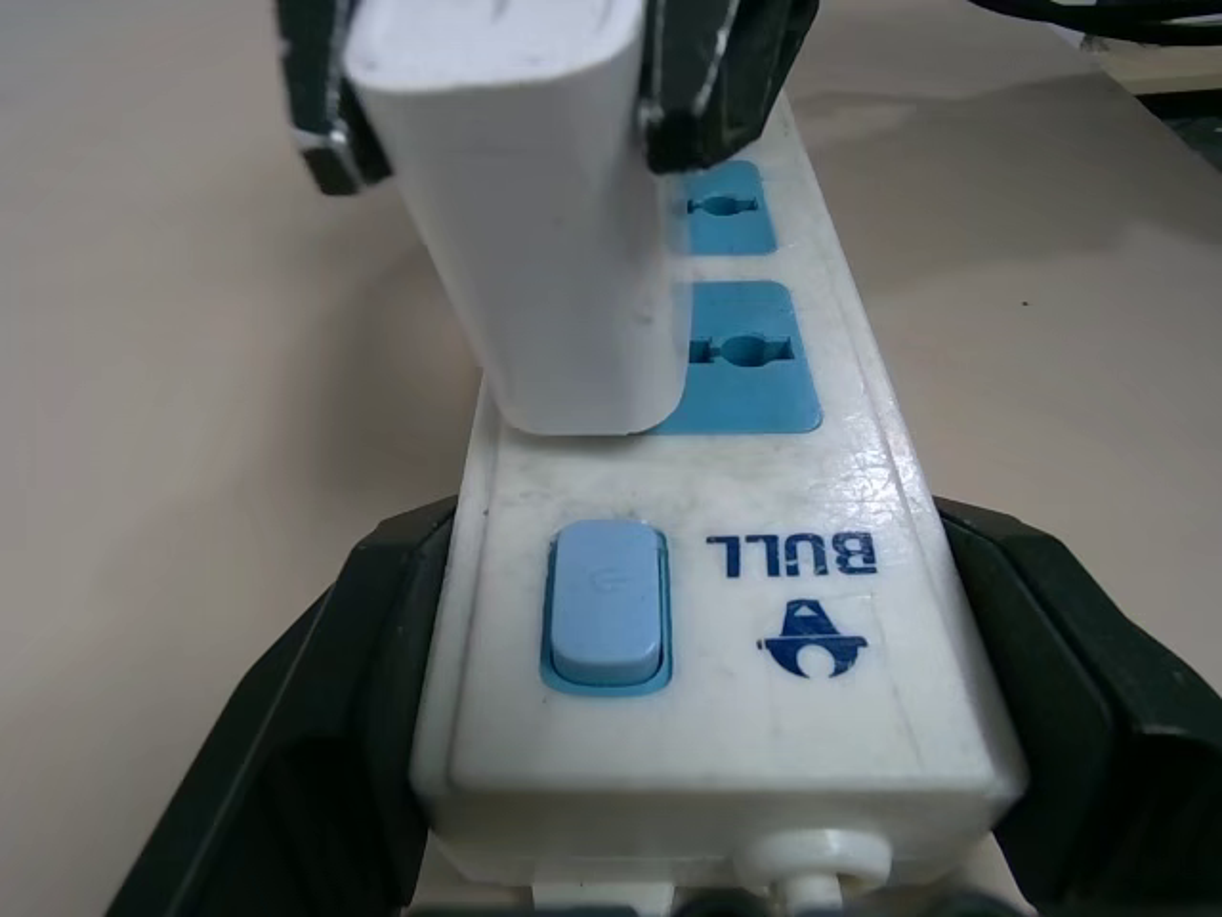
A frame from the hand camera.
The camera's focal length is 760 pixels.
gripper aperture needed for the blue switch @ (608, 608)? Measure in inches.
0.5 inches
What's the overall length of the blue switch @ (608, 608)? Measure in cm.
1.9 centimetres
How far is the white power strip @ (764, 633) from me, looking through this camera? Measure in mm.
76 millimetres
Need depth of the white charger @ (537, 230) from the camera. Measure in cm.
6.2 centimetres
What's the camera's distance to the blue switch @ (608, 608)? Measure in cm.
7.5 centimetres
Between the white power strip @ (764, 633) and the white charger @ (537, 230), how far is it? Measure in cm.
4.4 centimetres
